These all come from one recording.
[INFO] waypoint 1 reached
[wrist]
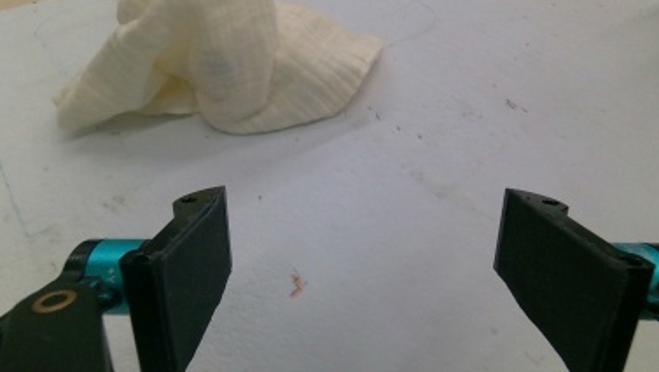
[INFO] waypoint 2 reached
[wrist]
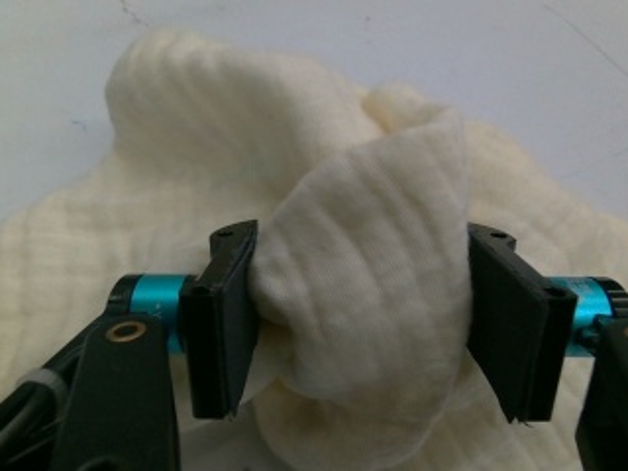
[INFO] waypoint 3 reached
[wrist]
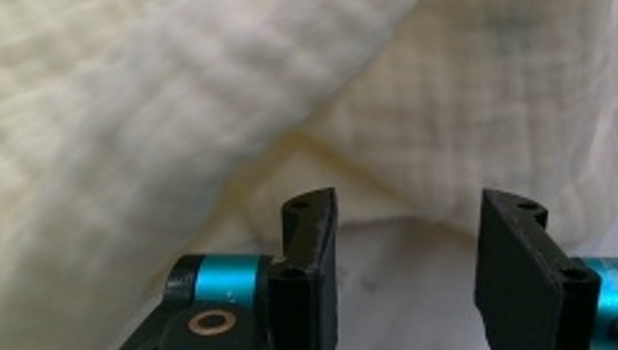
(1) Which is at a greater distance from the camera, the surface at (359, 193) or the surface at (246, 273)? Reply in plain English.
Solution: The surface at (359, 193) is further.
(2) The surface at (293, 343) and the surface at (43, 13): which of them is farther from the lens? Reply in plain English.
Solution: It would be the surface at (43, 13).
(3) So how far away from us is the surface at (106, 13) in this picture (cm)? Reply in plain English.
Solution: Around 16.8cm.
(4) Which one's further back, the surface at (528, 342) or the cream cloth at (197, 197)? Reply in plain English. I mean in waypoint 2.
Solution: The cream cloth at (197, 197) sits farther back.
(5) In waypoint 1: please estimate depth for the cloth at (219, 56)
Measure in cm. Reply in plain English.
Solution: The camera is 19.8cm from the cloth at (219, 56).
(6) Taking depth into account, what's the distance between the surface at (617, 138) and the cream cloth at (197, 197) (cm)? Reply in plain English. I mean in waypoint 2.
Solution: ~19.0cm
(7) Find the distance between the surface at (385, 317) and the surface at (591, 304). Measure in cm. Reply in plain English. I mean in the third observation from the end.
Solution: ~10.3cm
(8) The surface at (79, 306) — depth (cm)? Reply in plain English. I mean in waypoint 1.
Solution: 6.1cm or so.
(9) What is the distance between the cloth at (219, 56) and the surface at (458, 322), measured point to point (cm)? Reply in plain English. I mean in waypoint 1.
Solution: Estimated: 17.4cm.
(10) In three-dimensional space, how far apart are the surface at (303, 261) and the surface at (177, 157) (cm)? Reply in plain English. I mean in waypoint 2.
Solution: Looks like 7.7cm.
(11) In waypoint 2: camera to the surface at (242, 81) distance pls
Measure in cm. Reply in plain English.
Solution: I'd say 12.0cm.
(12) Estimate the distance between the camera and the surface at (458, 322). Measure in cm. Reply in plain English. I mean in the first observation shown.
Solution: 16.3cm.
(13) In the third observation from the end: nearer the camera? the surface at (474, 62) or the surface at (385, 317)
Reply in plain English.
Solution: Should be the surface at (385, 317).
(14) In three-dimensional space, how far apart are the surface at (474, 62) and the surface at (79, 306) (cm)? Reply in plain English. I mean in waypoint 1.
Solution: Roughly 29.7cm.
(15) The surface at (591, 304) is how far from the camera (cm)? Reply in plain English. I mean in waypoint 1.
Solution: It's about 7.0cm away.
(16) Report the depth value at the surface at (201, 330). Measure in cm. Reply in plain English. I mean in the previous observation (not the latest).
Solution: That's 7.2cm.
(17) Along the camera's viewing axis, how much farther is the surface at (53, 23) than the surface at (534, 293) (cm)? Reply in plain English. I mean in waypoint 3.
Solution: 8.8cm, approximately.
